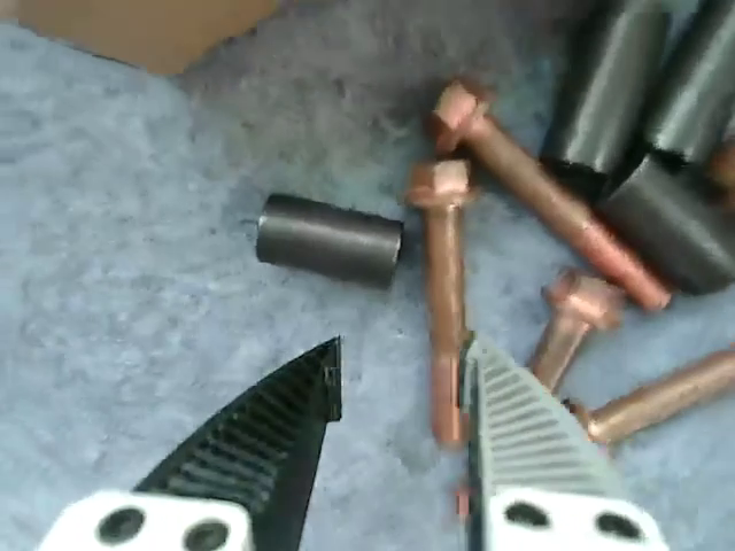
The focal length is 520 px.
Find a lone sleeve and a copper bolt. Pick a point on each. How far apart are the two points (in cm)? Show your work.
Lone sleeve: pixel (330, 239), depth ~ 11.7 cm
Copper bolt: pixel (445, 299), depth ~ 12.5 cm
Gap across the image ~ 3.0 cm
Depth gap = 12.5 - 11.7 = 0.8 cm
Straight-line distance = sqrt(gap across the image**2 + depth gap**2) = sqrt(3.0**2 + 0.8**2) = 3.1 cm
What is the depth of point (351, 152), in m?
0.123
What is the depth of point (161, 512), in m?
0.072
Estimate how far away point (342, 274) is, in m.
0.120
